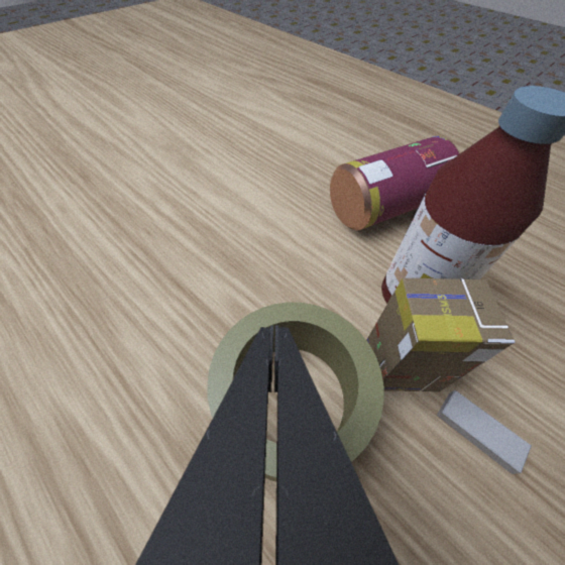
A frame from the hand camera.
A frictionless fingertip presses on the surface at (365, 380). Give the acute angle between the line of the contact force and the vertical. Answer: 0°
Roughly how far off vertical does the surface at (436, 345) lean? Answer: 1°
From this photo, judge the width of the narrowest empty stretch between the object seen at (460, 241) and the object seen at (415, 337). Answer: 2 cm
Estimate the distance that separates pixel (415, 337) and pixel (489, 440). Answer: 11 cm
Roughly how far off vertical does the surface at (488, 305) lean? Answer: 90°
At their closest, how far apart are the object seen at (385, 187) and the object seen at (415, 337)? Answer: 11 cm
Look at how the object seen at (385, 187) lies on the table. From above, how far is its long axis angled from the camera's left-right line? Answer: 27°
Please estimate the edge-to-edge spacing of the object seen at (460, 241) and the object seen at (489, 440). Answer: 6 cm
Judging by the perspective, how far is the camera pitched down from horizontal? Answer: 55°
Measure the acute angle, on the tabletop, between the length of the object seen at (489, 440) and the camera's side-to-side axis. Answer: 42°
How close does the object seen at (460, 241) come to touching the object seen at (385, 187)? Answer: 4 cm
